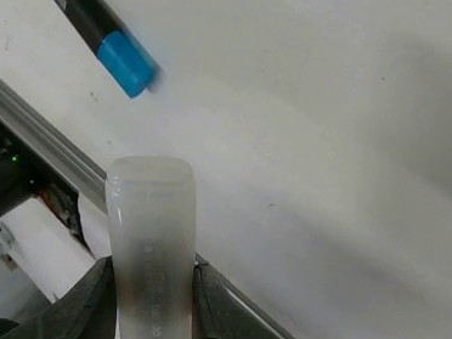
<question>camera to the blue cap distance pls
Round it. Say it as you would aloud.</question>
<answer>eleven inches</answer>
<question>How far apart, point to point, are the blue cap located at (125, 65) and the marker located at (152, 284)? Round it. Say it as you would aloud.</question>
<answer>seven inches</answer>
